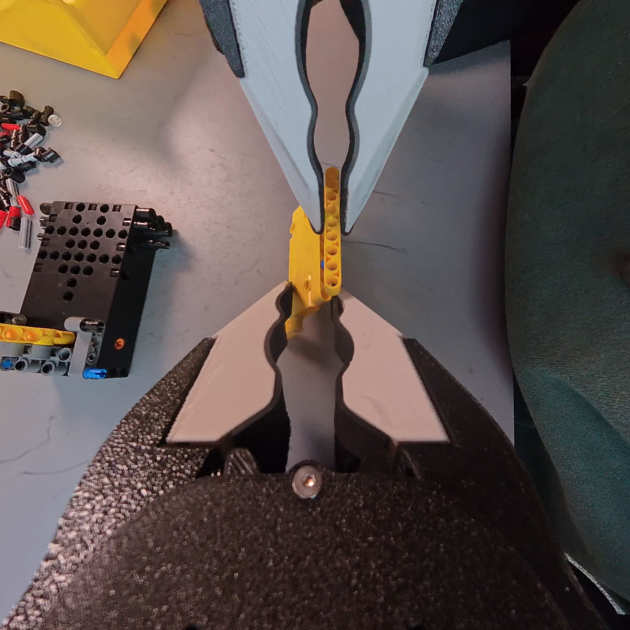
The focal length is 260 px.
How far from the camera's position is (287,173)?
0.379 feet

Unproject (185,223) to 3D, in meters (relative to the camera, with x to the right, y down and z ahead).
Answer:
(-0.090, -0.063, 0.184)

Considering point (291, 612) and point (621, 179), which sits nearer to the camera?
point (291, 612)

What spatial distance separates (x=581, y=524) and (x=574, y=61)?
23.6cm

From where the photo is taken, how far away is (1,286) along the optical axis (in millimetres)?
185

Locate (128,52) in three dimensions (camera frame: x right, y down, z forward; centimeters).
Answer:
(-14.5, -20.4, 20.5)

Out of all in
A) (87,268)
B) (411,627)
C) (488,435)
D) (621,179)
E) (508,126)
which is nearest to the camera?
(411,627)

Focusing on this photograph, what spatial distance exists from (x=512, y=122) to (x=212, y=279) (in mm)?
236

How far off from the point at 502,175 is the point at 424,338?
12.0cm

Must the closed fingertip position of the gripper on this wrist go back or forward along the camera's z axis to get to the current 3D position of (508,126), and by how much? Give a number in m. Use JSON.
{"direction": "forward", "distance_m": 0.025}

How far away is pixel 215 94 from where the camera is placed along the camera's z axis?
0.20 metres

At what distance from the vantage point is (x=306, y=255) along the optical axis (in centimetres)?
14.4

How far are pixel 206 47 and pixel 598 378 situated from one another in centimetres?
32.8

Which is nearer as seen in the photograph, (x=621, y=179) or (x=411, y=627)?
(x=411, y=627)

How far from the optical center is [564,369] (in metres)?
0.12

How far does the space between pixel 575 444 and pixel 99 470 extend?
18.4 cm

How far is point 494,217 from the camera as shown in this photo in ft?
0.55

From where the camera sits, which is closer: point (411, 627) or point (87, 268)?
point (411, 627)

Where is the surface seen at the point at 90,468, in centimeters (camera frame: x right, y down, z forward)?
(-4.9, 3.4, 5.8)

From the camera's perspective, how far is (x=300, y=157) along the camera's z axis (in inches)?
4.17

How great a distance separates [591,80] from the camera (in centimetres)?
12.6

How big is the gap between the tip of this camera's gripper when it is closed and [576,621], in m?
0.13

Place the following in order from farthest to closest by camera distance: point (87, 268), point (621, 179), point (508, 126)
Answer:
point (508, 126) → point (87, 268) → point (621, 179)

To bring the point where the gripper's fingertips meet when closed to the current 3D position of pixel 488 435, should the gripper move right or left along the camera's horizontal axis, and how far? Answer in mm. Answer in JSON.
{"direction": "right", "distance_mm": 42}

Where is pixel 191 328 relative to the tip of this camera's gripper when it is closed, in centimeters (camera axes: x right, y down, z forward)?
(-7.9, 2.3, 1.8)

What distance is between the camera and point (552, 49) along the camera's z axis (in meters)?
0.15

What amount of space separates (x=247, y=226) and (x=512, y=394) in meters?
0.19
